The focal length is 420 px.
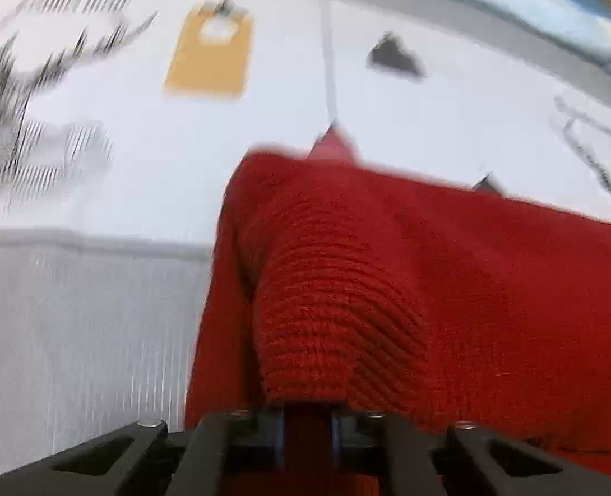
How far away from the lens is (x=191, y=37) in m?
0.326

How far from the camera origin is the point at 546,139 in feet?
1.294

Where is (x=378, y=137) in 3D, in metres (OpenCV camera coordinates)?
(0.057, -0.088, 0.321)

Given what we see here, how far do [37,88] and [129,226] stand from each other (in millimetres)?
163

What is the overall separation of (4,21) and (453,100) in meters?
0.464

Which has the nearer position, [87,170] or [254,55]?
[87,170]

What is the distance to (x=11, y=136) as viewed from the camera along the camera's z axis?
0.245 meters

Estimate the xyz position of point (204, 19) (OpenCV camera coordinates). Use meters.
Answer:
(-0.093, -0.215, 0.342)

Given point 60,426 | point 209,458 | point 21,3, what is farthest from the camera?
point 21,3

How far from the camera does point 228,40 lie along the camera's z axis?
334 millimetres

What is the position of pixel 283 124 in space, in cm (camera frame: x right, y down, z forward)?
(-1.6, -9.2, 30.2)

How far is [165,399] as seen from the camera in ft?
0.657

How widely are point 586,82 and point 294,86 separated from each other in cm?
49.9

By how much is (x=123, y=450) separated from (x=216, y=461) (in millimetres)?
23

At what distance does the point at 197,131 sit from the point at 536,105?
38.4 centimetres

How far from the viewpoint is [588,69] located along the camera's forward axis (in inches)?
21.24

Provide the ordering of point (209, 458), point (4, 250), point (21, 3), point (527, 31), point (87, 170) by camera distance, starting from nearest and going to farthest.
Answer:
point (209, 458) < point (4, 250) < point (87, 170) < point (21, 3) < point (527, 31)

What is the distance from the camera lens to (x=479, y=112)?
1.238ft

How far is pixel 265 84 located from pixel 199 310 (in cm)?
19.1

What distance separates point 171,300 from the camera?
0.738 ft

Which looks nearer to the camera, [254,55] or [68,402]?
[68,402]

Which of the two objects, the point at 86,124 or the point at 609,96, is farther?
the point at 609,96

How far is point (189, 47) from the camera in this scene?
32.0cm
